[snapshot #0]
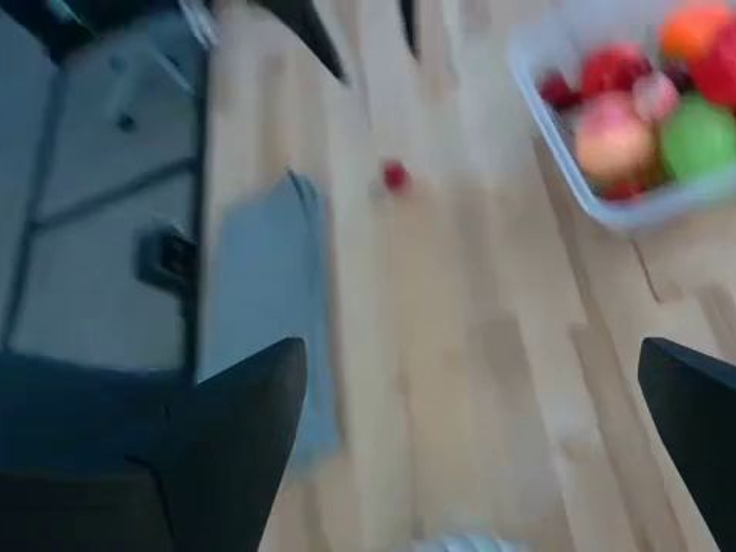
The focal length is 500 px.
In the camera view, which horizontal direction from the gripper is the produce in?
right

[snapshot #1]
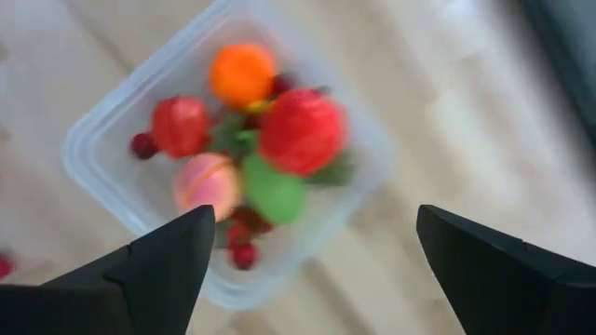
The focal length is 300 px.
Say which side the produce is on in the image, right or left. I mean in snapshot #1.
left

